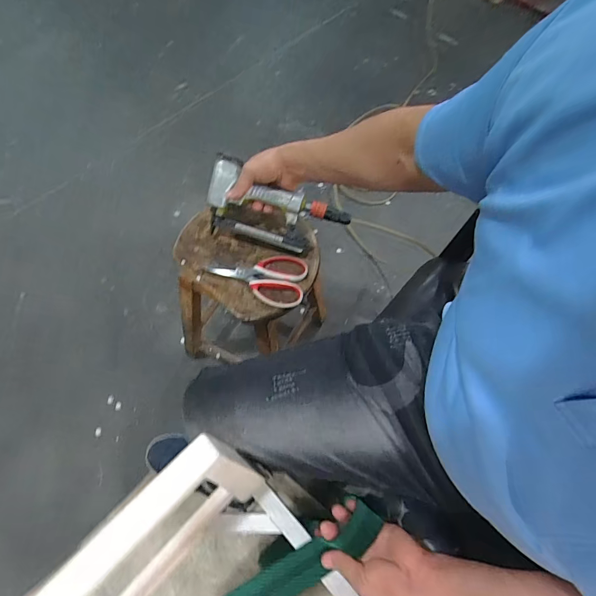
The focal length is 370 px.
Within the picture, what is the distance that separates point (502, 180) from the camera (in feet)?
0.867

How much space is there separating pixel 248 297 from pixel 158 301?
0.572 metres

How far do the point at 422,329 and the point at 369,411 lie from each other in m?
0.132

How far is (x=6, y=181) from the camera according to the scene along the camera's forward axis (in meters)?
1.230

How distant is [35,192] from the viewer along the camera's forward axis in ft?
4.005

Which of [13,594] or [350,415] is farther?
[13,594]

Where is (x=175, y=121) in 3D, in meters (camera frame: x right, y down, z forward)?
(-0.441, -0.637, 1.350)

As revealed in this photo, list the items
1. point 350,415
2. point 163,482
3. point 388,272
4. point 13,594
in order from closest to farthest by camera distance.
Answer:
point 163,482, point 350,415, point 13,594, point 388,272

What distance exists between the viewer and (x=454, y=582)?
1.331ft

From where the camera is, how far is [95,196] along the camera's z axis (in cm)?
122.9

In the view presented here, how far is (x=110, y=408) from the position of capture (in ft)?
3.233

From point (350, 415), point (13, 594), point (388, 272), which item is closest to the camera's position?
point (350, 415)

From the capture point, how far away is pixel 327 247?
119.4 cm

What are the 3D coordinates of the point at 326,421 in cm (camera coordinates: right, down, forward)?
(3.6, 15.8, 47.8)

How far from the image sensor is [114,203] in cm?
125.2

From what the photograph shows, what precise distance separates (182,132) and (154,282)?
567mm

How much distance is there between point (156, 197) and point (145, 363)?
1.894 ft

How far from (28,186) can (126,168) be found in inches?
13.13

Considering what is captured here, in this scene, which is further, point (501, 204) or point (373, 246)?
point (373, 246)

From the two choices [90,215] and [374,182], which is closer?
[374,182]

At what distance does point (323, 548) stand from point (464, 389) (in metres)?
0.306

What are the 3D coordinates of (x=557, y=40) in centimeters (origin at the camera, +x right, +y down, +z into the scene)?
(15.4, -15.4, 22.3)

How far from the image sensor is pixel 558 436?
0.247 metres
